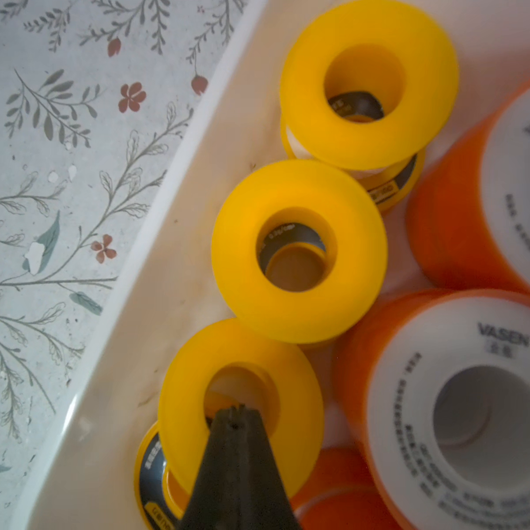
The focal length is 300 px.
Q: Relative to the yellow sealing tape spool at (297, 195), is the white storage box at (97, 460) on the left or the right in the image?
A) left
B) right
A: A)
Q: To reach the yellow sealing tape spool, which vertical direction in the picture must the white storage box at (97, 460) travel?
A) up
B) down
A: A)
Q: Is the yellow sealing tape spool less wide than 4 cm?
A) Yes
B) No
A: B)
